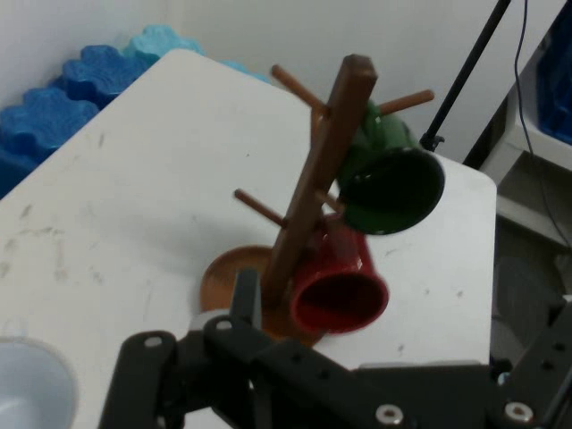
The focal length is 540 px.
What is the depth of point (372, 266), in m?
0.52
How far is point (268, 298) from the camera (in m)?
0.57
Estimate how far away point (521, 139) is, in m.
1.22
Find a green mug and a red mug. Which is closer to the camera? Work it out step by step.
Green mug: at (390, 179), depth ≈ 46.1 cm
Red mug: at (340, 294), depth ≈ 58.1 cm
Compare the depths: 46.1 < 58.1
Closer to the camera: green mug
